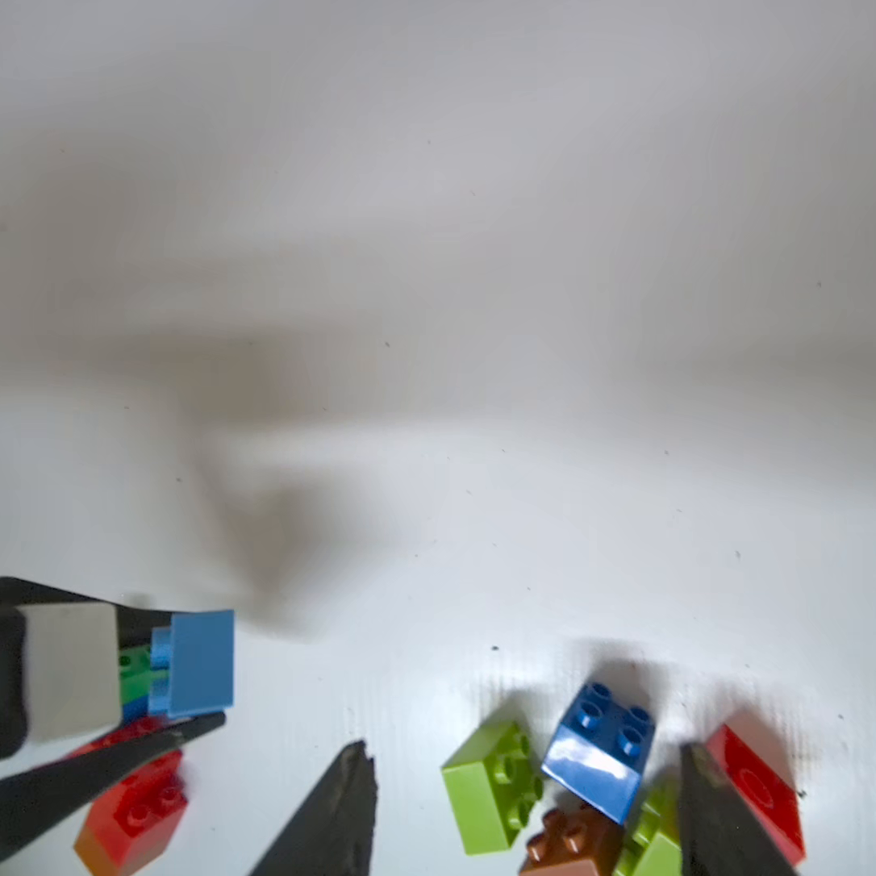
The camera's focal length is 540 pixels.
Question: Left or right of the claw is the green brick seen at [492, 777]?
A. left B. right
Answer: A

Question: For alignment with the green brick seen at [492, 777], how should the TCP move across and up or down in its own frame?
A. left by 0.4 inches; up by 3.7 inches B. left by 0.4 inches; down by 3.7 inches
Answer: B

